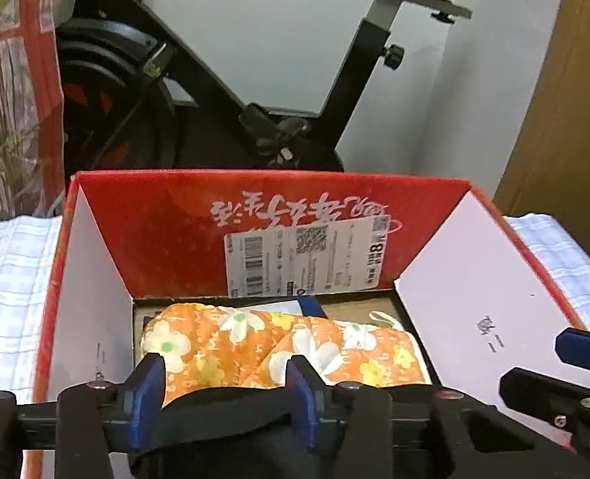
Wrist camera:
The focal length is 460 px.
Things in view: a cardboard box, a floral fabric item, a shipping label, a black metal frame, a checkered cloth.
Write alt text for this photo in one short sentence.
A robot gripper reaches over an open red and white box holding a floral fabric item.
What distance is the red box located at (x=270, y=213) from the camera at? I need it in cm. Answer in JSON.
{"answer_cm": 32.7}
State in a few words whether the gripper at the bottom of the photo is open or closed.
It is open
Who is nearer to the camera, the point at (x=432, y=410) or the point at (x=174, y=297)? Answer in JSON.
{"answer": "point at (x=432, y=410)"}
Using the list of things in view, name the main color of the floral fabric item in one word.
Orange
Of the point at (x=7, y=357) and the point at (x=272, y=11), which lies nearer to the camera? Answer in JSON.
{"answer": "point at (x=7, y=357)"}
